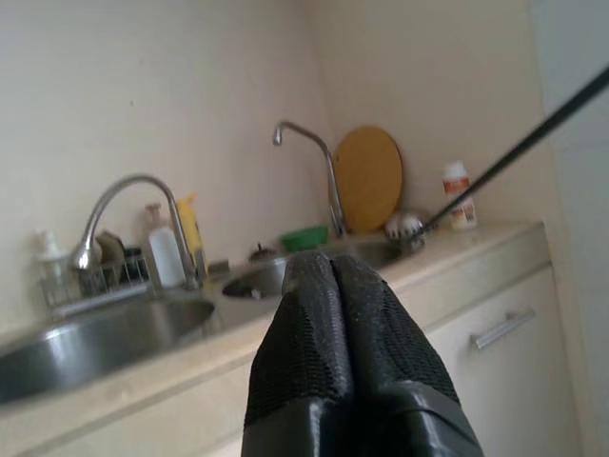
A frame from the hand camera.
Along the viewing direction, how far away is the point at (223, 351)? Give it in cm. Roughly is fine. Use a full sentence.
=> The estimated depth of the point at (223, 351) from the camera is 43 centimetres.
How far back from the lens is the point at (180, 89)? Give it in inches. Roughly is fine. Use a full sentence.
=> Seen from the camera, the point at (180, 89) lies at a depth of 37 inches.
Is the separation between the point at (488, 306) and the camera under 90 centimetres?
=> Yes.
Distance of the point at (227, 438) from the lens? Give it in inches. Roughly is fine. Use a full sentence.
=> The point at (227, 438) has a depth from the camera of 16 inches.
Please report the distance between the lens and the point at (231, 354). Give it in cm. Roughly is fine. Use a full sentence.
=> Relative to the camera, the point at (231, 354) sits at a depth of 41 centimetres.
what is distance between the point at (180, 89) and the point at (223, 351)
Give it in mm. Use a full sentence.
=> A straight line from the point at (180, 89) to the point at (223, 351) would be 736 millimetres long.
